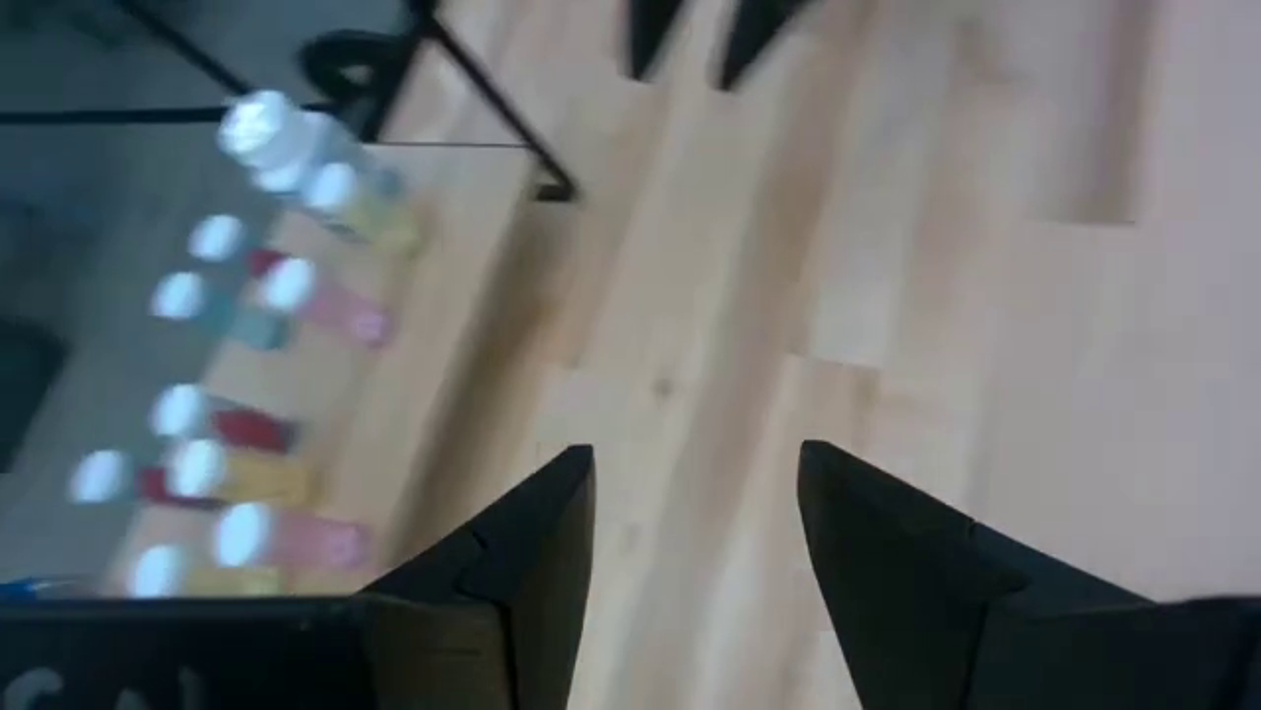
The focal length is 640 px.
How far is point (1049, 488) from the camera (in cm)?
24.9
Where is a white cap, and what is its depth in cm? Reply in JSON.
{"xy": [243, 531], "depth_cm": 26.5}
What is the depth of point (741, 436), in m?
0.306
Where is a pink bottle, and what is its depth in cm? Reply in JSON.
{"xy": [300, 294], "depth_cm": 30.6}
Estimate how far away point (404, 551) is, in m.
0.358
